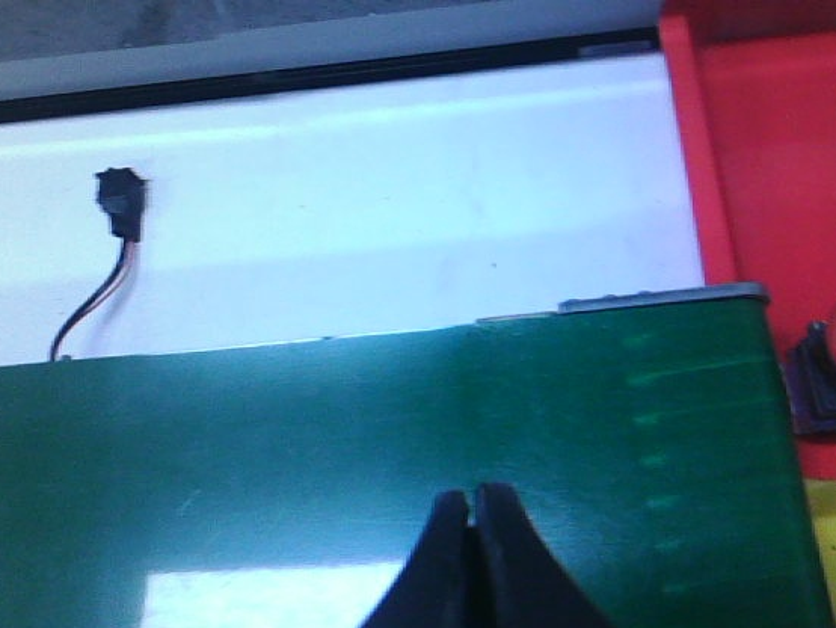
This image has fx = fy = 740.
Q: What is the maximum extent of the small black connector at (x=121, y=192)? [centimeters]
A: 3.7
